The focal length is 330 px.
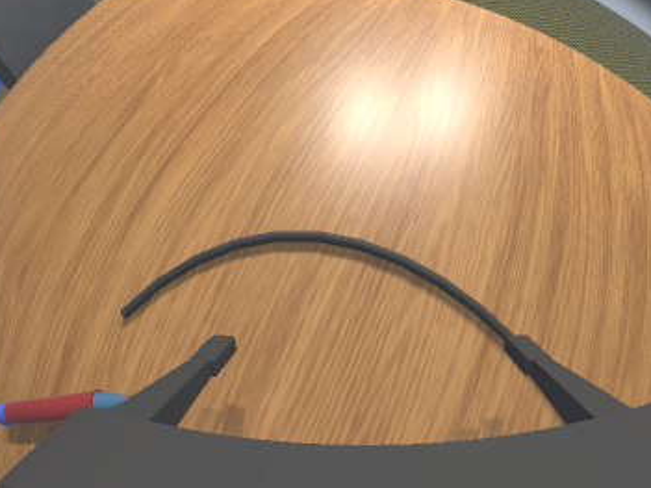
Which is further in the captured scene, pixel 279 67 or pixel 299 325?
pixel 279 67

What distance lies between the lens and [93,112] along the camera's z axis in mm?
227

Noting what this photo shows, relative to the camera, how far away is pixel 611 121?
7.65 inches

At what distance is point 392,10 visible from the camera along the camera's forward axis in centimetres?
25.1

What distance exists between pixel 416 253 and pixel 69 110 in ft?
1.089

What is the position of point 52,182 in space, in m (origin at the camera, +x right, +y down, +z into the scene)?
(-0.219, -0.054, 0.201)

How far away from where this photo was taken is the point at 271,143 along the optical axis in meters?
0.190

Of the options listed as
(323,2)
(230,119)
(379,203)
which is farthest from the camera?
(323,2)

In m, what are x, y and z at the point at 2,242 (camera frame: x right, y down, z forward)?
(-0.274, -0.011, 0.186)

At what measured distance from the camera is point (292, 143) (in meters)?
0.189

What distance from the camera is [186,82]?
22.4 cm

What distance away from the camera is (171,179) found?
18.6cm

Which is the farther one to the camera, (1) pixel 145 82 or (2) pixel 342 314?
(1) pixel 145 82

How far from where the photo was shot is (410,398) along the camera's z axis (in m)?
0.132

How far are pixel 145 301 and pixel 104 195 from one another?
0.089 m

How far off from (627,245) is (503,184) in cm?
10.1

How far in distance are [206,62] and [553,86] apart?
0.285 m

